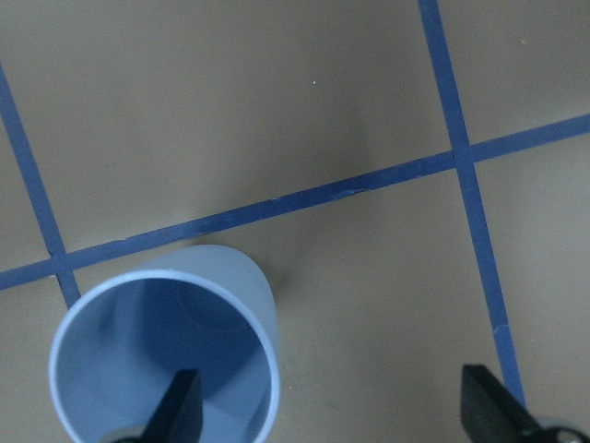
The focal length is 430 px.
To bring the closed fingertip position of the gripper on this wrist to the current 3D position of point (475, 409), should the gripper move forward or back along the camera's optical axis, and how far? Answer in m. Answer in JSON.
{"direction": "back", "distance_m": 0.026}

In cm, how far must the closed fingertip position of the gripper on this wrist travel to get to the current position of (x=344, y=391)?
10.4

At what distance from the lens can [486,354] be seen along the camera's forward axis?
0.816 ft

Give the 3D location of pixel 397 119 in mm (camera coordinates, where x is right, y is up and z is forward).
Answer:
(54, 55, 231)

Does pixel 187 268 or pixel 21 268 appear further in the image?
pixel 21 268

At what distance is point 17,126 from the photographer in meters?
0.23

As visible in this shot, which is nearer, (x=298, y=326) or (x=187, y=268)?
(x=187, y=268)

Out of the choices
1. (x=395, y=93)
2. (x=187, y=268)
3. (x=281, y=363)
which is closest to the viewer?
(x=187, y=268)

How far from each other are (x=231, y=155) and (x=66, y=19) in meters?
0.11

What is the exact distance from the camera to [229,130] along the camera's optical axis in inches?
9.18

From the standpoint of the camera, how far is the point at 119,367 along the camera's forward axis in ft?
0.59

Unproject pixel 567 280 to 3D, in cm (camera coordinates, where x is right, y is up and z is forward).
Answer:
(15.3, -3.3, 24.2)

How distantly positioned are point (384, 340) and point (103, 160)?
0.617ft

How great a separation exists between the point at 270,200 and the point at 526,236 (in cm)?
14.4

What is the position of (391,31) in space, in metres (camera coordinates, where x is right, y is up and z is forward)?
(0.050, 0.100, 0.225)

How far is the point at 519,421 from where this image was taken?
11.0 cm

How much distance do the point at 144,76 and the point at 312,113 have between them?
9.2cm

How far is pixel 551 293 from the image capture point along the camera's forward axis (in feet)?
0.80

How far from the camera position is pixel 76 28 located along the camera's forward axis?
0.744 feet

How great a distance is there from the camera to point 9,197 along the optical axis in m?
0.24

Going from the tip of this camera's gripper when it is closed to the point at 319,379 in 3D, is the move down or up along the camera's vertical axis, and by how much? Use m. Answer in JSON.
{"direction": "down", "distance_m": 0.035}

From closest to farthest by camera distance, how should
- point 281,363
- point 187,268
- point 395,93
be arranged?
point 187,268 < point 395,93 < point 281,363

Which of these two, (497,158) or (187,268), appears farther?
(497,158)

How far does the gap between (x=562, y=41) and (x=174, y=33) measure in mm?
205

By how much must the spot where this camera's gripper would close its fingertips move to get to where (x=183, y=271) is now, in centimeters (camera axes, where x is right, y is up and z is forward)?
(-4.9, 4.1, -1.7)

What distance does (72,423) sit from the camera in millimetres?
147

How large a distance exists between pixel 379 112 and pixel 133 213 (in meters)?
0.15
